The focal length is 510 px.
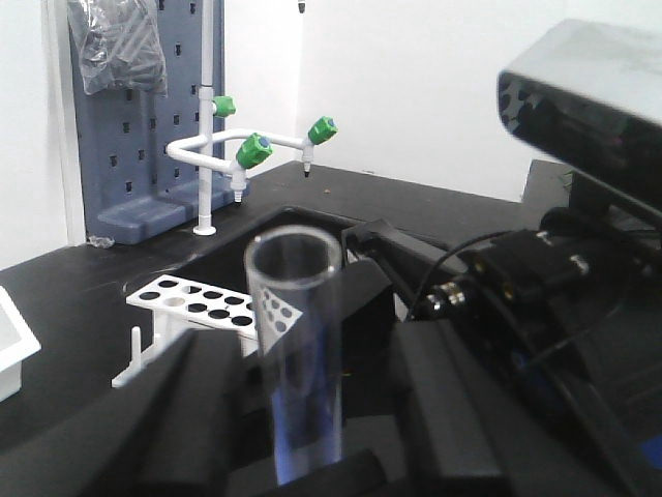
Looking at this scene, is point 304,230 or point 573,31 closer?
point 304,230

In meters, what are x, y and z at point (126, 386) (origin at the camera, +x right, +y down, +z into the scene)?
(-0.035, 0.029, 0.092)

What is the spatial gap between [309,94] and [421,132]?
1.202 ft

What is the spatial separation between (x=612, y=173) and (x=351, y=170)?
1456 mm

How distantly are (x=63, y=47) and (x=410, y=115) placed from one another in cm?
94.3

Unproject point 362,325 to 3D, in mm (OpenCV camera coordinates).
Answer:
(18, 41, 213)

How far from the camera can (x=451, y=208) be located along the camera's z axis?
51.89 inches

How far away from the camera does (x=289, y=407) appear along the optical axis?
122 mm

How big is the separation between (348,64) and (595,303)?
1.425 metres

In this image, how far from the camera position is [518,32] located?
130.2 centimetres

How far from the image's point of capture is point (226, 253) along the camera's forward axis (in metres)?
0.989

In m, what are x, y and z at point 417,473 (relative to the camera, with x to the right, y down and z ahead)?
(0.016, 0.039, 0.082)

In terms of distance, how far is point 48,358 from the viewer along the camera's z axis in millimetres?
611

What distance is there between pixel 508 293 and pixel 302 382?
0.270ft

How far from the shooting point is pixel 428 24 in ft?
4.513

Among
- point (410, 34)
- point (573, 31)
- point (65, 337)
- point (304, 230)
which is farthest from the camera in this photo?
point (410, 34)

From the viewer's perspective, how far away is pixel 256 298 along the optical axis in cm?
10.9

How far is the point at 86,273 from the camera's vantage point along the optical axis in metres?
0.812

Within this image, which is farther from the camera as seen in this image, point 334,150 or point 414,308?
point 334,150

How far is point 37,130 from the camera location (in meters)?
0.806

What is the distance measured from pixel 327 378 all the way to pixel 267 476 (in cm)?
4.6

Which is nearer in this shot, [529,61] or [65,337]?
[529,61]

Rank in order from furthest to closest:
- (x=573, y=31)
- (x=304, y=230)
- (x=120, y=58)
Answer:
1. (x=120, y=58)
2. (x=573, y=31)
3. (x=304, y=230)
